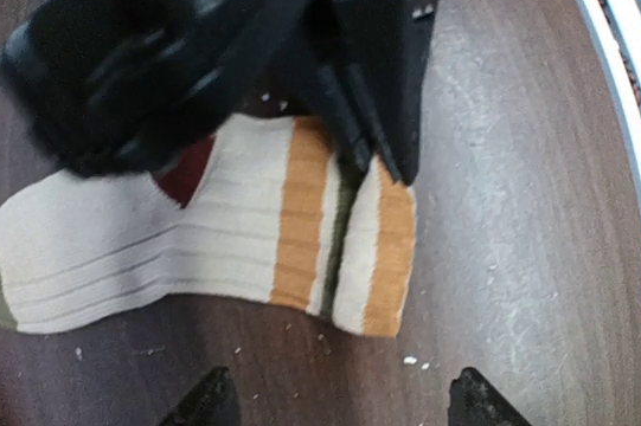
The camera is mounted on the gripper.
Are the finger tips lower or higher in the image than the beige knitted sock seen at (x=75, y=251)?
In the image, the finger tips appear lower than the beige knitted sock seen at (x=75, y=251).
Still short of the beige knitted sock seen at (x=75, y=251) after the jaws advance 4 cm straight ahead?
Yes.
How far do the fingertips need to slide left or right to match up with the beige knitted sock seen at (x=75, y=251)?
Probably 13.2 cm to the left.
